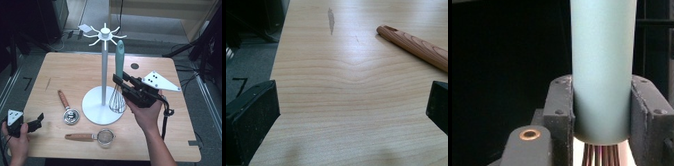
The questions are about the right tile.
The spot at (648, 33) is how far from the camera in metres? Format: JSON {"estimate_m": 1.45}
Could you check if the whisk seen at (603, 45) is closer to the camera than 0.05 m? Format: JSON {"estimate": false}
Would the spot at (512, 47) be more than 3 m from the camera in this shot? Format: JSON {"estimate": false}
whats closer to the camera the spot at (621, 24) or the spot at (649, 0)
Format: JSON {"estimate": "spot at (621, 24)"}
